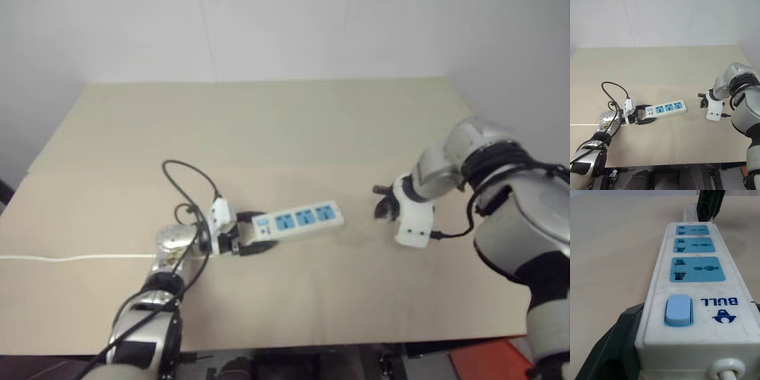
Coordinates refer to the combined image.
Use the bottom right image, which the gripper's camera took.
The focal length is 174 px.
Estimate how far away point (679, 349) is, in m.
0.07
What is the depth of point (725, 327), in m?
0.07
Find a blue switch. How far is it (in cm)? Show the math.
Position in the image: (678, 311)
Endpoints: (665, 310), (691, 310)
Apparent size = 691 - 665 = 26 px
Actual size: about 1.2 cm
Distance from the camera = focal length * actual size / apparent size = 174 * 1.2 / 26 = 8.0 cm
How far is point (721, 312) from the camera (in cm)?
7.9
